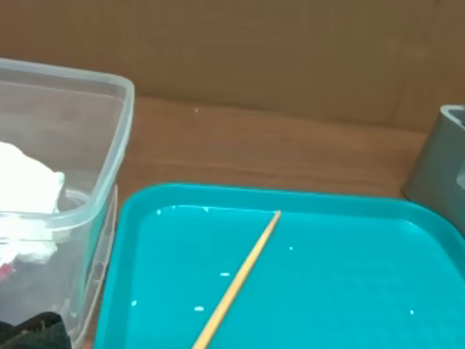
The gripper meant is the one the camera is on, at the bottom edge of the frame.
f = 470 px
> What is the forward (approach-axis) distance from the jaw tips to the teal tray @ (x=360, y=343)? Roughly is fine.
6 inches.
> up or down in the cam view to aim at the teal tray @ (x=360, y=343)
Down.
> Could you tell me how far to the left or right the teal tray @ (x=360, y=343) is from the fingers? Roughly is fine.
Right: 2 inches.
